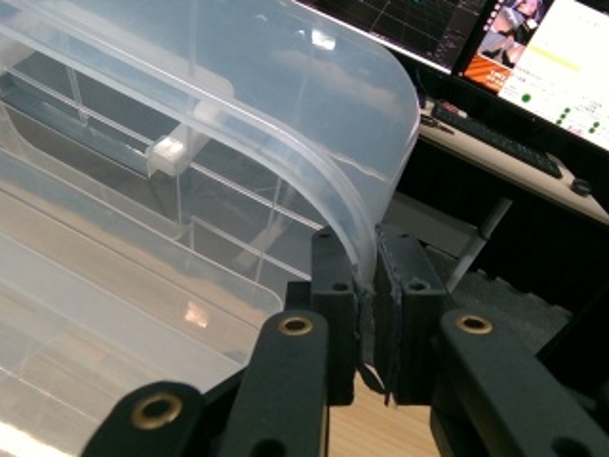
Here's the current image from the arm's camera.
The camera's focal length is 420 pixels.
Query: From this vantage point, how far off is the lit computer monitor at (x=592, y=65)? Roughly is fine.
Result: ~1.3 metres.
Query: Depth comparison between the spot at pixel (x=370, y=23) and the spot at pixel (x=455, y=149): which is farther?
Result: The spot at pixel (x=370, y=23).
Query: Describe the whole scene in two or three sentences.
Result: A black two-fingered gripper is closed around the rim of a clear plastic piece, with more transparent plastic walls and dividers to its left. Behind it is a pale desk with a dark keyboard and mouse, and lit screens stand at the top right. A light wood-coloured surface shows below the gripper.
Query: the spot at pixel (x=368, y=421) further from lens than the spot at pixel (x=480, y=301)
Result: Nope.
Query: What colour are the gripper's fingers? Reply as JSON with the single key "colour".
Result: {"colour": "black"}
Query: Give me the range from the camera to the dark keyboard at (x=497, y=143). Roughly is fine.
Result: ~1.2 metres.
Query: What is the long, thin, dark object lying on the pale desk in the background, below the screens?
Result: A computer keyboard
